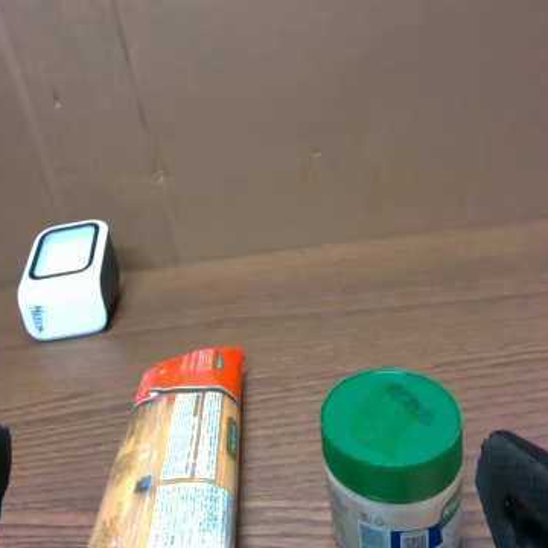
jaw tips to the long orange-ended packet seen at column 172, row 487 forward along the tool axis (mm) = 131
the long orange-ended packet vertical alignment error from the gripper's centerline, hand camera (mm) = down: 156
fingertip-to-long orange-ended packet lateral offset (mm) = left: 41
